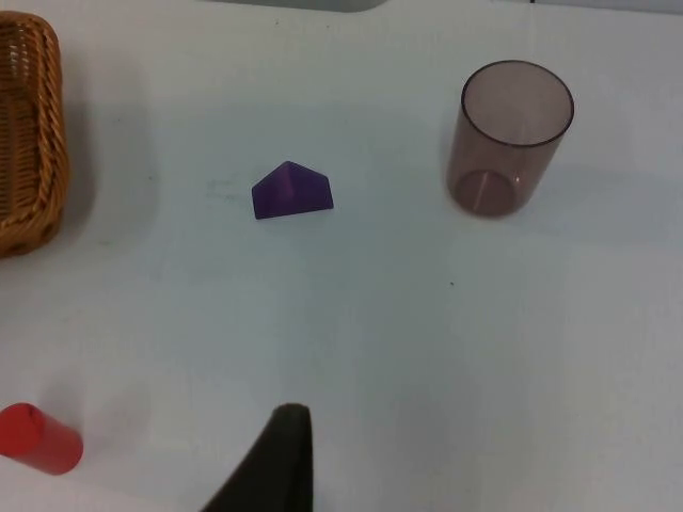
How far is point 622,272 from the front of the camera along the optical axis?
46.0 cm

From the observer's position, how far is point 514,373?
1.400 ft

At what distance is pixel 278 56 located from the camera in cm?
55.8

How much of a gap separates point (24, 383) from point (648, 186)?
0.46 m

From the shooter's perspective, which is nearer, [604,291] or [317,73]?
[604,291]

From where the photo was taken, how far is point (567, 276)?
459mm

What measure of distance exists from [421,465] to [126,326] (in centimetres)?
21.6

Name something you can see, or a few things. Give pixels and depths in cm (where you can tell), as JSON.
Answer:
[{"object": "clear brownish cup", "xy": [514, 137]}, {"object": "block", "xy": [292, 192], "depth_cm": 46.0}]

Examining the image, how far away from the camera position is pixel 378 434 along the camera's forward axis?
0.41 m

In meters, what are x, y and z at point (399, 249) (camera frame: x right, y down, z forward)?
(0.043, -0.019, 0.470)

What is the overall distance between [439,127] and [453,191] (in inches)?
2.76

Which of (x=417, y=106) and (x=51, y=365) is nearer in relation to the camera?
(x=51, y=365)

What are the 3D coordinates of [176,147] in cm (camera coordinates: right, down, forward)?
(-12.9, -10.0, 51.4)

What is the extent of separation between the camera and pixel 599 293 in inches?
17.82

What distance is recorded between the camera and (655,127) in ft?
1.70

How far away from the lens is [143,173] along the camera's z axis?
1.650ft

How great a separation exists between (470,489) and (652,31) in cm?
42.7

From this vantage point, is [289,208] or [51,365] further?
[289,208]
